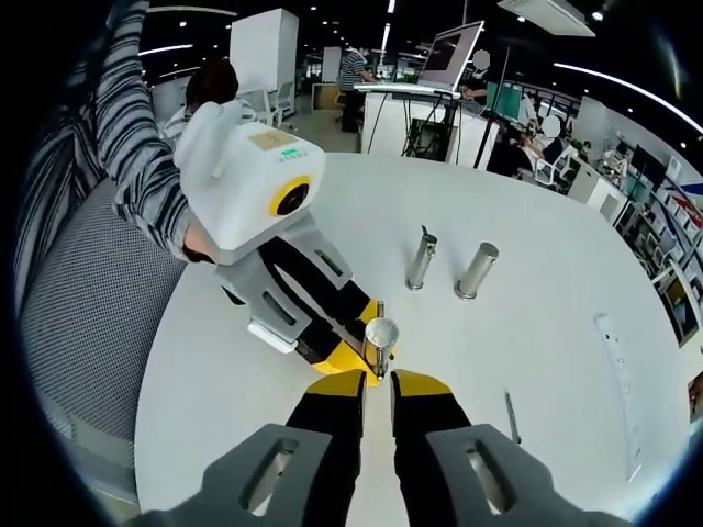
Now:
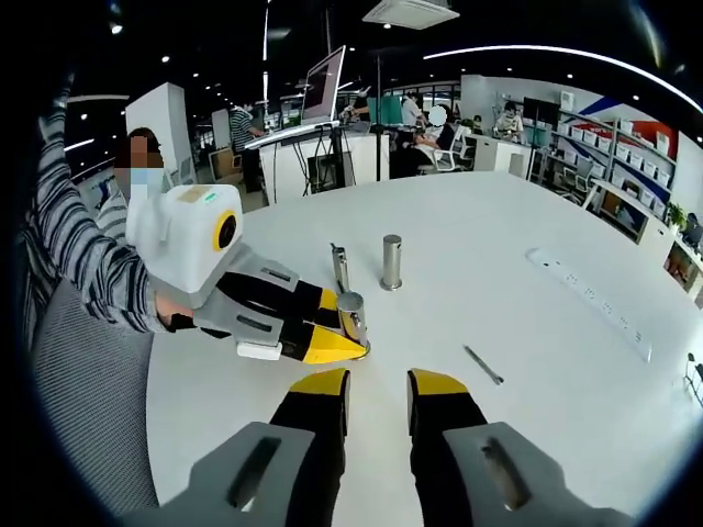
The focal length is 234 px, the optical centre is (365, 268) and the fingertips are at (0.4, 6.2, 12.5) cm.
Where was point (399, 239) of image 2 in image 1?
[496, 253]
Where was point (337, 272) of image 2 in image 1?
[416, 264]
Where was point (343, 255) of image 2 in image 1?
[432, 246]
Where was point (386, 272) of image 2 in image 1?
[466, 278]
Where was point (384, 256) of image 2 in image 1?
[472, 262]
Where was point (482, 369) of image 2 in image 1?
[510, 423]
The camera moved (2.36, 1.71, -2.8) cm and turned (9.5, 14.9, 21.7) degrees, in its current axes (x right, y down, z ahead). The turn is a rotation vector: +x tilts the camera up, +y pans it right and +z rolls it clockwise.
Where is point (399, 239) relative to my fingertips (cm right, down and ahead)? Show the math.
In image 1: (496, 253)
Lens distortion: too large to triangulate
Depth ~ 24.1 cm
Right of the camera = (x - centre x) * depth / focal length = (399 - 365) * 24.1 / 234 = 3.5 cm
Down from the camera = (y - centre y) * depth / focal length = (239 - 268) * 24.1 / 234 = -3.0 cm
From the fingertips = (right, down, depth) - fingertips = (3.5, -3.0, 24.1) - (0.4, 6.2, 12.5) = (3.1, -9.2, 11.6) cm
Would the fingertips close on that exact spot? no
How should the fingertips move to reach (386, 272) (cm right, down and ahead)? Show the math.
In image 1: (466, 278)
Lens distortion: too large to triangulate
Depth ~ 26.5 cm
Right of the camera = (x - centre x) * depth / focal length = (386 - 365) * 26.5 / 234 = 2.4 cm
Down from the camera = (y - centre y) * depth / focal length = (272 - 268) * 26.5 / 234 = 0.5 cm
From the fingertips = (right, down, depth) - fingertips = (2.4, 0.5, 26.5) - (0.4, 6.2, 12.5) = (2.0, -5.7, 14.0) cm
Would the fingertips close on that exact spot? no
